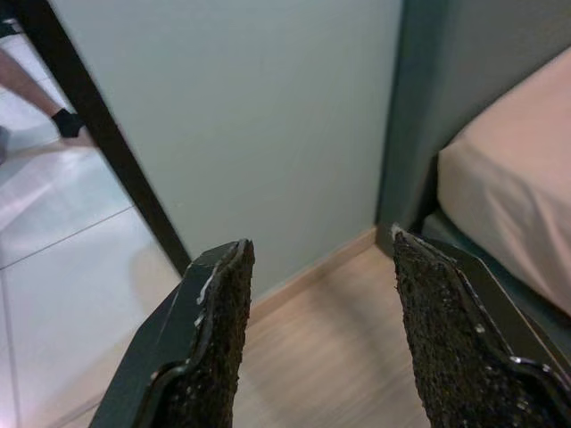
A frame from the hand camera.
Question: Range to the spot at 74,102? Round it.
Answer: Roughly 0.37 m

Question: Measure how far the spot at 168,30 and the spot at 313,17 are from each other. Round it.
Answer: Roughly 0.18 m

Question: How far does the camera sit from the spot at 168,30? Round it.
Answer: Roughly 0.36 m

Question: What's the spatial distance between the spot at 495,227 and the spot at 24,393? Round it.
Answer: Roughly 0.98 m

Question: How far does the spot at 329,383 lie from the point of view of this shot? Round it.
Answer: Roughly 0.75 m

Question: I need to know which of the spot at 495,227 and the spot at 313,17 is farther from the camera.
Answer: The spot at 495,227

